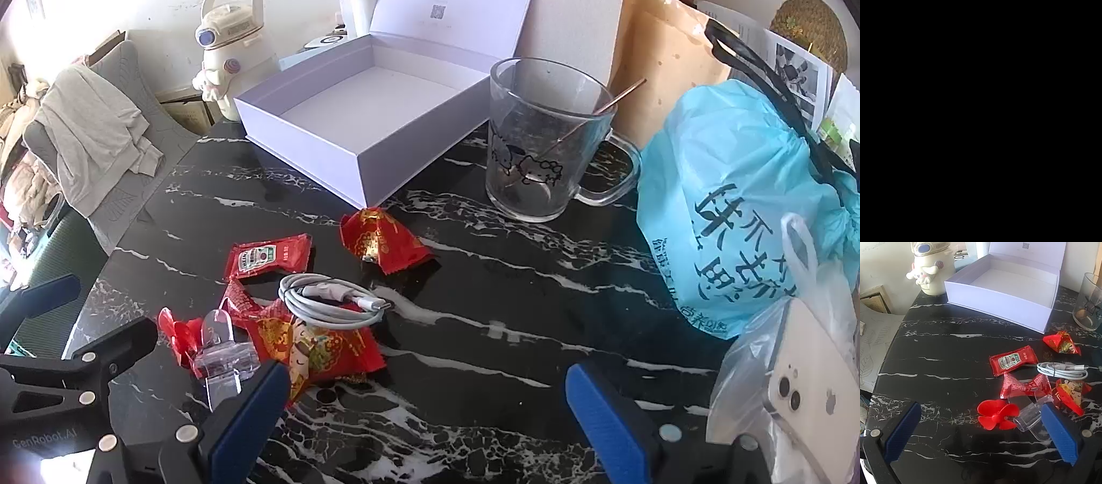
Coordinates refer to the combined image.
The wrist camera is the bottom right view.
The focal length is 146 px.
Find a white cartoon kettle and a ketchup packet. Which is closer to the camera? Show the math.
White cartoon kettle: pixel (932, 265), depth ≈ 25.3 cm
Ketchup packet: pixel (1011, 360), depth ≈ 22.1 cm
Compare the depths: 22.1 < 25.3
Answer: ketchup packet
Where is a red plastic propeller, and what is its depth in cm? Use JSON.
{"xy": [996, 417], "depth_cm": 16.0}
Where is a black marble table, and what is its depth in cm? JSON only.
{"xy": [939, 372], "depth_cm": 22.3}
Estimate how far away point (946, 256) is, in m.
0.257
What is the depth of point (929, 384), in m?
0.213
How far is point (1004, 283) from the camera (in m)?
0.355
